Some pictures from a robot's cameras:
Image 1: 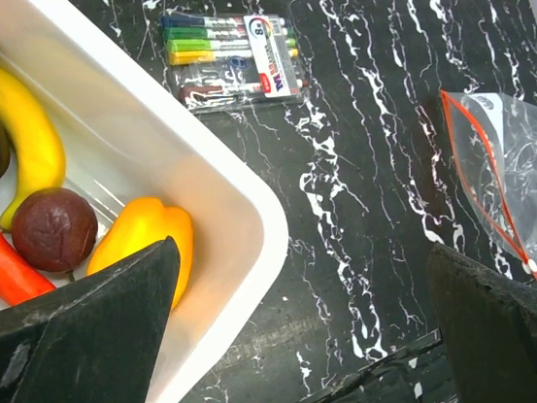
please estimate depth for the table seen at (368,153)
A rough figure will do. About 0.49 m from the camera.
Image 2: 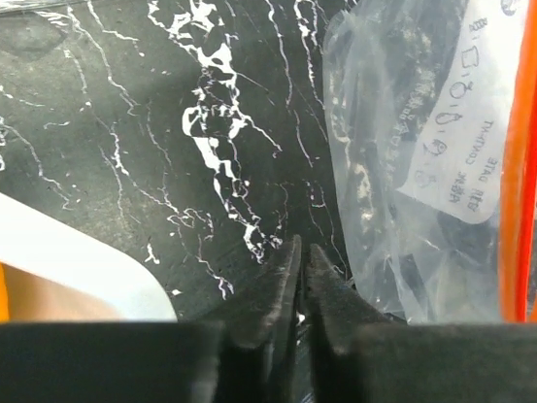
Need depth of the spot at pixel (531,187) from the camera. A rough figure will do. 0.15 m, roughly.
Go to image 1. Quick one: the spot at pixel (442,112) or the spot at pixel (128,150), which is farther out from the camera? It's the spot at pixel (442,112).
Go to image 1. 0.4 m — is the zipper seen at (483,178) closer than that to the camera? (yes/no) no
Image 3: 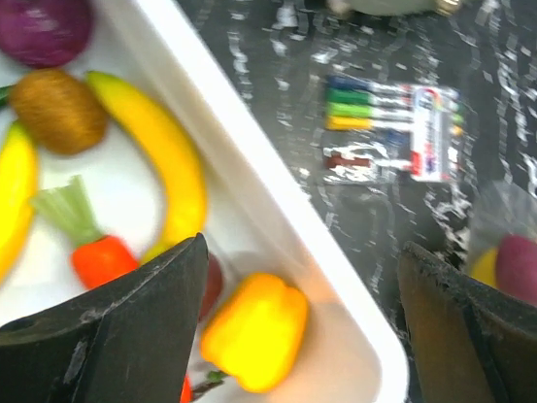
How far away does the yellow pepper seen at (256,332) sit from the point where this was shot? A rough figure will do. Maybe 0.31 m.
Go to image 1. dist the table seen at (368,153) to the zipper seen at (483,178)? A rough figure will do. Somewhere around 0.19 m.
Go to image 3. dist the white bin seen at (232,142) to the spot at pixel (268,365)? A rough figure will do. I get 0.17 m.
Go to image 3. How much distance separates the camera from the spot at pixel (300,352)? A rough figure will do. 0.34 m from the camera.
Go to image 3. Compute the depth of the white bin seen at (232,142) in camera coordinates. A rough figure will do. 0.23 m.
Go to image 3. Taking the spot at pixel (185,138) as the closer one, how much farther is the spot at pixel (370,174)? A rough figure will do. About 0.06 m further away.
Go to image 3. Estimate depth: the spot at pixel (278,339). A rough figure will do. The depth is 0.32 m.
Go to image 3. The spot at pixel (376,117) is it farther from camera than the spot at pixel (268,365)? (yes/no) yes
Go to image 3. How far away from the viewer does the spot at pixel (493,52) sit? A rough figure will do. Its depth is about 0.42 m.
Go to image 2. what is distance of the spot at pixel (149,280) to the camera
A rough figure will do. Roughly 0.14 m.
